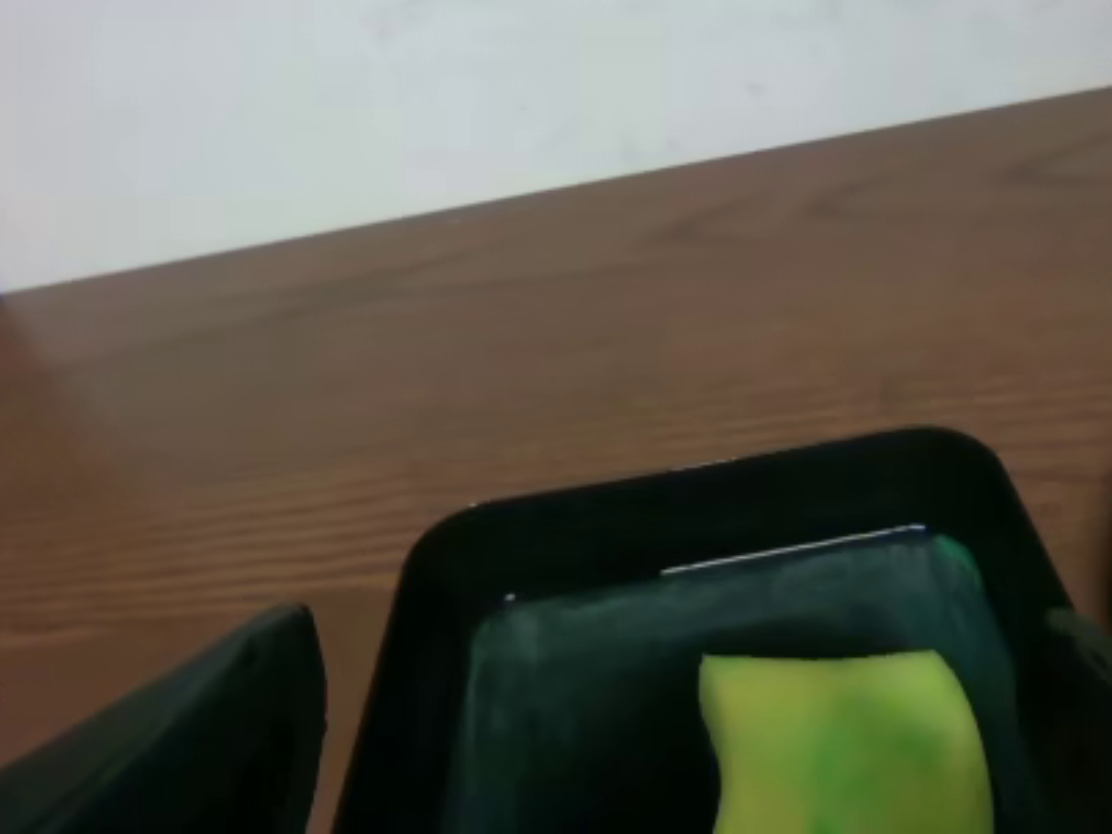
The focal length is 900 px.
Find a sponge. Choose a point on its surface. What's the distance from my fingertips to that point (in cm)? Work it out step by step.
Where the fingertips would meet: at (664, 657), depth ~ 9.5 cm
Sponge: at (846, 736), depth ~ 22.2 cm
Ahead = object depth - fingertip depth = 22.2 - 9.5 = 12.7 cm
Right of the fingertips ~ 4.4 cm
Down from the fingertips ~ 6.5 cm
Total distance = sqrt(ahead**2 + right**2 + down**2) = sqrt(12.7**2 + 4.4**2 + 6.5**2) = 14.9 cm
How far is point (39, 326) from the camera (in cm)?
62.3
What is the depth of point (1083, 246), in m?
0.435
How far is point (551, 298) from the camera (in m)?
0.504
